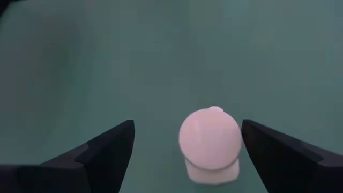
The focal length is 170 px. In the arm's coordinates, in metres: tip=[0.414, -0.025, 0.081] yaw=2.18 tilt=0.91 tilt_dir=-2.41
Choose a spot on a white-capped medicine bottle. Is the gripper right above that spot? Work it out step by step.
White-capped medicine bottle: at (210, 140)
Where the gripper would land: (189, 129)
Gap right in the picture ≈ 0.012 m
Gap up in the picture ≈ -0.009 m
Picture right, in the arm's axes = (cos(yaw), sin(yaw)) = (cos(2.18), sin(2.18)) = (-0.572, 0.820)
Picture up, in the arm's axes = (-sin(yaw), cos(yaw)) = (-0.820, -0.572)
Move = gap right × picture right + gap up × picture up = 0.012 × (-0.572, 0.820) + (-0.009) × (-0.820, -0.572) = (0.001, 0.015) m
New position = tip + move = (0.414, -0.025) + (0.001, 0.015) = (0.415, -0.010) m
Length of the move = √(0.001² + 0.015²) = 0.015 m
Lined up (within 0.02 m)? 0.015 < 0.02, so yes
